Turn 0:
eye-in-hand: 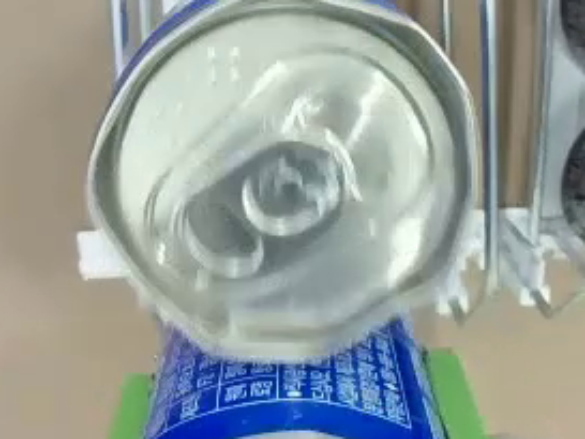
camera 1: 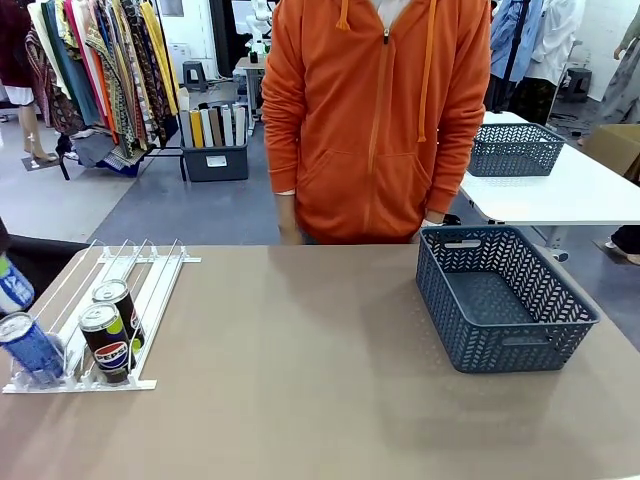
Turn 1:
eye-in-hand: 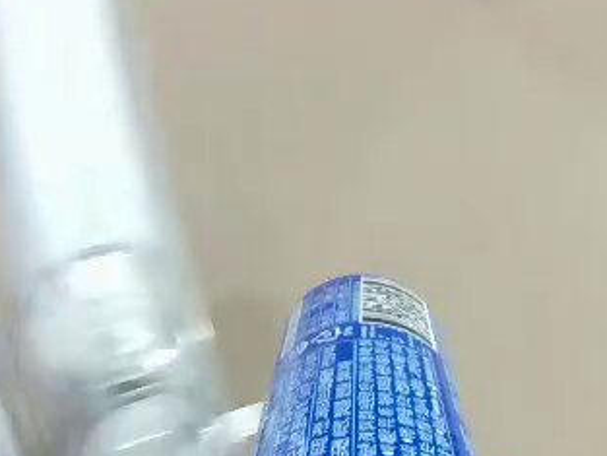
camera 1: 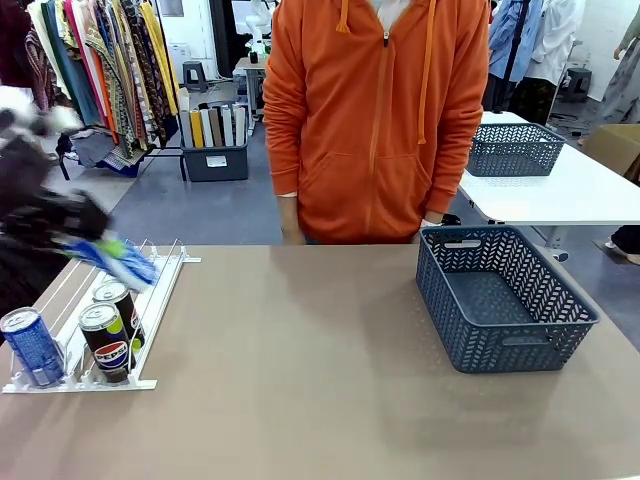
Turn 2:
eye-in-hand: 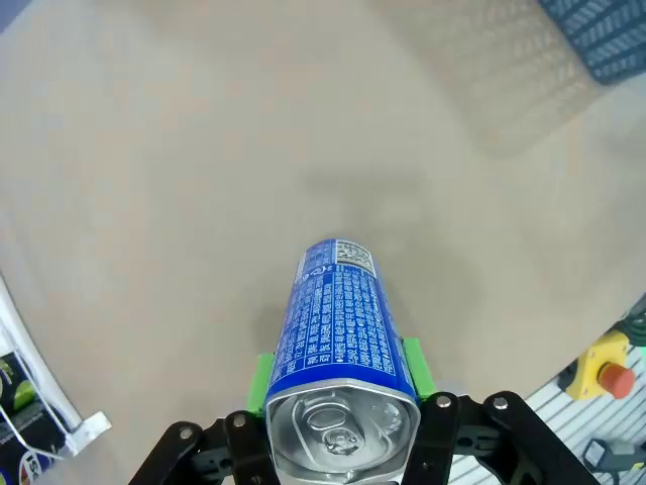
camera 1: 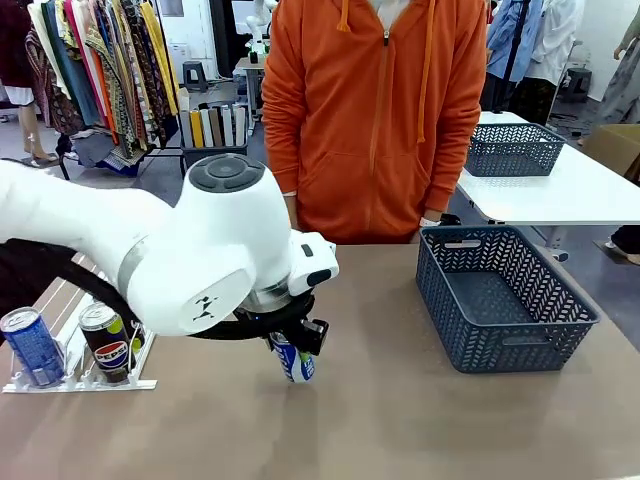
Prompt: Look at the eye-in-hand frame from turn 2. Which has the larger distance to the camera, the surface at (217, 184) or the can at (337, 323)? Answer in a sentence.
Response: From the camera's viewpoint, the farther of the surface at (217, 184) and the can at (337, 323) is the surface at (217, 184).

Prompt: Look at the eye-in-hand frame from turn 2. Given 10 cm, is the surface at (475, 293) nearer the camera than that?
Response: no

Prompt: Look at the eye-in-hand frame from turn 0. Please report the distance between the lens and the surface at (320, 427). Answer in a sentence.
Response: The image puts the surface at (320, 427) at a depth of 10.2 cm.

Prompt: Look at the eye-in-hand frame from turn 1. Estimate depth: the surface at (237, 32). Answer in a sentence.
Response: From the lens, the surface at (237, 32) is about 44.5 cm away.

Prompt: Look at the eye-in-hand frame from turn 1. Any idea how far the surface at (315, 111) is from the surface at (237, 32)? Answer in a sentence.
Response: The vector from the surface at (315, 111) to the surface at (237, 32) has a length of 7.3 cm.

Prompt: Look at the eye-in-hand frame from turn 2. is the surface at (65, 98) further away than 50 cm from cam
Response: no

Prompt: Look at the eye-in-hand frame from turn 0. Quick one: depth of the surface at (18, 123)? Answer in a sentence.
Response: The distance between the camera and the surface at (18, 123) comes out to 23.7 cm.

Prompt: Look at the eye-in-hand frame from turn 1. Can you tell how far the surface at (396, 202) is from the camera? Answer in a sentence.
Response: Measured from the camera, the surface at (396, 202) is 45.1 cm away.

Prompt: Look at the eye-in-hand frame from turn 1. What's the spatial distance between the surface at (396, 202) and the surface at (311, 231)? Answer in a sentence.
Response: The estimated distance from the surface at (311, 231) to the surface at (396, 202) is 6.1 cm.

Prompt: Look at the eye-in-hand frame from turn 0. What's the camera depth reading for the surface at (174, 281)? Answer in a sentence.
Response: The distance between the camera and the surface at (174, 281) comes out to 10.0 cm.

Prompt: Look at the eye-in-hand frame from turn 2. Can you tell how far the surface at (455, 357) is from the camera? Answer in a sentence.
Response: Looking through the camera, the surface at (455, 357) is about 25.7 cm away.

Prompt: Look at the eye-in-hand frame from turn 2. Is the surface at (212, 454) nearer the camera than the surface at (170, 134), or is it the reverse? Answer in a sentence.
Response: Of the surface at (170, 134) and the surface at (212, 454), the one nearer the lens is the surface at (212, 454).

